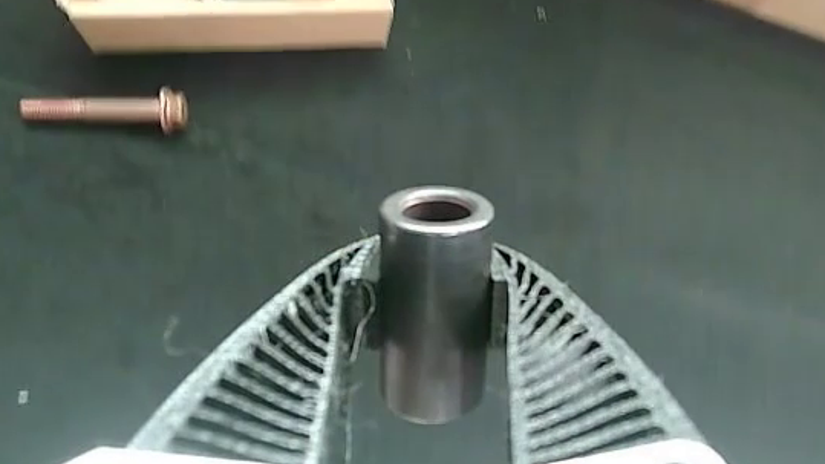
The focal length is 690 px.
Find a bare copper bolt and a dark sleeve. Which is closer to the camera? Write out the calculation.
Bare copper bolt: at (103, 109), depth ≈ 33.8 cm
Dark sleeve: at (435, 308), depth ≈ 11.6 cm
Compare the depths: 11.6 < 33.8
Answer: dark sleeve
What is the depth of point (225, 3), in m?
0.34
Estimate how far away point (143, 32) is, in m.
0.34
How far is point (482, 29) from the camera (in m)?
0.41
